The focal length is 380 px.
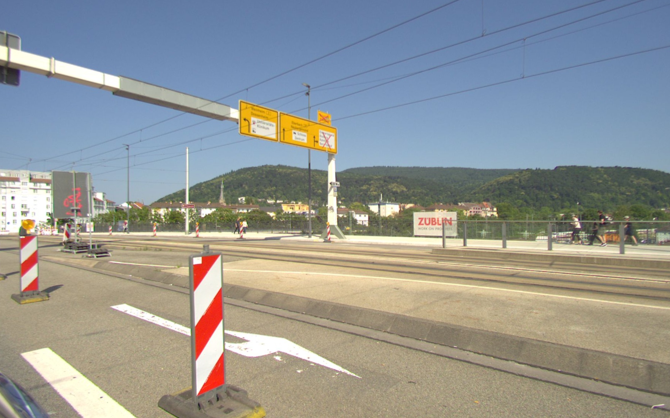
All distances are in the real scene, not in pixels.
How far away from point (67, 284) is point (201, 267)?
296 cm

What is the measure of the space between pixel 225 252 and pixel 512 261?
1022cm

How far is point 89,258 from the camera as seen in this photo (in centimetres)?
1315

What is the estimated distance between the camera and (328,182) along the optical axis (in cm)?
2928

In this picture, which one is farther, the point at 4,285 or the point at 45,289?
the point at 4,285

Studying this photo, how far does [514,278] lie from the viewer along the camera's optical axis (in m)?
7.89

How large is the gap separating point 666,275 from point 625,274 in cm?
71

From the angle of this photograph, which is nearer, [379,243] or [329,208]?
[379,243]

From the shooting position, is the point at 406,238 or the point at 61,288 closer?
the point at 61,288

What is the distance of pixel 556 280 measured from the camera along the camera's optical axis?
7.59 meters

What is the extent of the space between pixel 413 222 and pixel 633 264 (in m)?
19.5

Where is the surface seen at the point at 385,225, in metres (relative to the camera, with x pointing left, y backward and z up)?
(-4.14, -31.33, -1.29)

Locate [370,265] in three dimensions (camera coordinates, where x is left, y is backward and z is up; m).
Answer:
(-0.95, -10.08, -1.47)

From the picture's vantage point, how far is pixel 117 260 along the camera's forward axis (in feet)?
38.8

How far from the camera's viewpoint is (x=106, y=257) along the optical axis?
13.3 metres

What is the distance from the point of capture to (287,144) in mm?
24983

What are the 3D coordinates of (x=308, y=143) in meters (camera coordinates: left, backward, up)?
(1.86, -26.85, 4.56)

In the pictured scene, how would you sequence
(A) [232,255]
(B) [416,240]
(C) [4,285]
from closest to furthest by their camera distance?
(C) [4,285] → (A) [232,255] → (B) [416,240]

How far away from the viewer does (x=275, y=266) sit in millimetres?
9921

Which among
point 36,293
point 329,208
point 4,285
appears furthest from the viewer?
point 329,208

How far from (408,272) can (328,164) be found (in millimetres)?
21099

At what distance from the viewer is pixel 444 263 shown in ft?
34.0

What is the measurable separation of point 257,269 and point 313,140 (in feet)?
61.6
